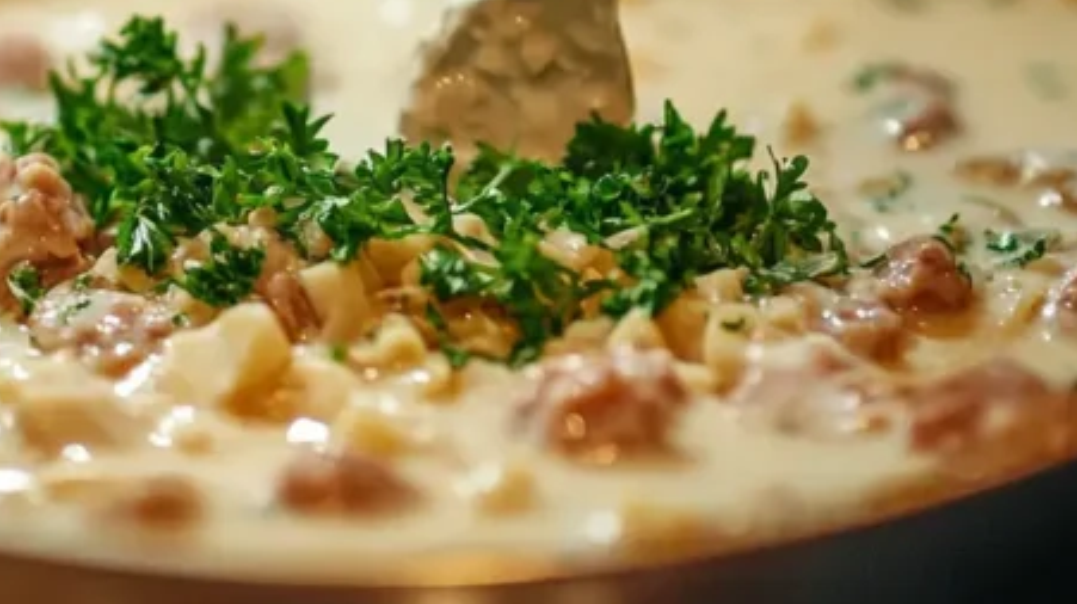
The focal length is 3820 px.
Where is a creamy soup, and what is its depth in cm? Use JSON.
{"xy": [462, 311], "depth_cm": 47.5}
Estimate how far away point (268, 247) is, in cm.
47.9
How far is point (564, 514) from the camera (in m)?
0.440
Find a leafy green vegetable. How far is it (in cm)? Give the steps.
Pixel: (474, 216)
Edge pixels: (5, 127), (841, 261)
Apparent span = √((841 − 5)² + (261 − 127)²) = 847 px
True span ≈ 10.9 cm
Distance from the camera = focal length × true span ÷ apparent span = 3820 × 10.9 ÷ 847 = 49.2 cm
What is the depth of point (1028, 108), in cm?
56.0
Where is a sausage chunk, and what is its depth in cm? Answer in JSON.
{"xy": [1006, 416], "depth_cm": 44.2}
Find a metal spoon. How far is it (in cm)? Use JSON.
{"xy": [545, 25], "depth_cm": 51.9}
